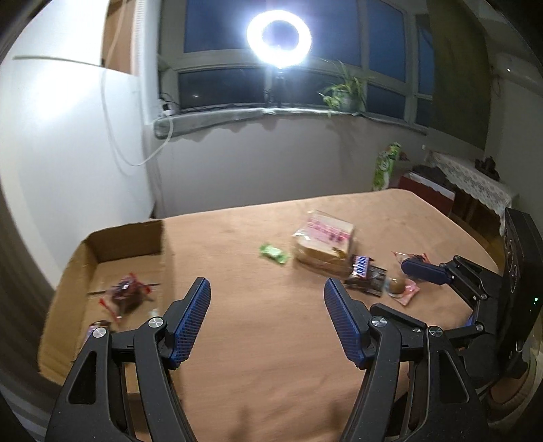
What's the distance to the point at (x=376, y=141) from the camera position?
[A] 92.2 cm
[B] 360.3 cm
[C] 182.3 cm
[A] 92.2 cm

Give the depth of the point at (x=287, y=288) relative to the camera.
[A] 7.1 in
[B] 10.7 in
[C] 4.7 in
[B] 10.7 in

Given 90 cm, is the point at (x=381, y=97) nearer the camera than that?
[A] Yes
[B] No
[B] No

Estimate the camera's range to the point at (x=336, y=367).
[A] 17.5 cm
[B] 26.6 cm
[A] 17.5 cm

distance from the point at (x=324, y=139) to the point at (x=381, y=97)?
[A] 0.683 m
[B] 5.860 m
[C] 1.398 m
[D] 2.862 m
[C] 1.398 m

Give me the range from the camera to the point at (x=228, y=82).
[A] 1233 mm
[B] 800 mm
[A] 1233 mm

